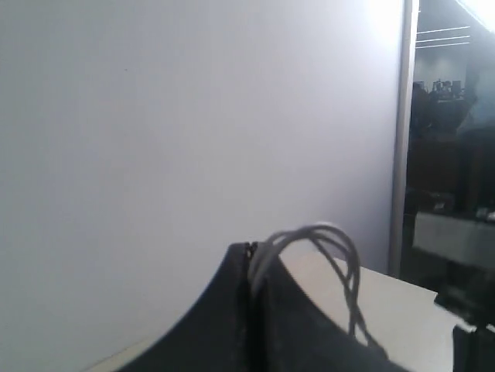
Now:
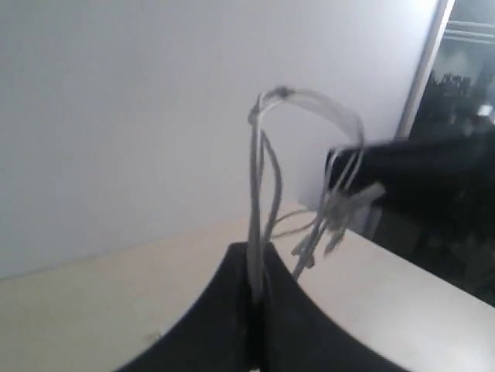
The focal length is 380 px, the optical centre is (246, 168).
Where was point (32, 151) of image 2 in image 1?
[42, 261]
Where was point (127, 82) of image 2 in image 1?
[121, 175]
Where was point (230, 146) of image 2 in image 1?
[230, 210]
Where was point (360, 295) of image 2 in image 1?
[389, 336]
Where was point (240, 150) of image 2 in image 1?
[241, 211]
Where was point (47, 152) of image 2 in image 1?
[56, 258]
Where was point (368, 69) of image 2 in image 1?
[347, 108]
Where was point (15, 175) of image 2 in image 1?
[29, 287]
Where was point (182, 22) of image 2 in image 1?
[162, 110]
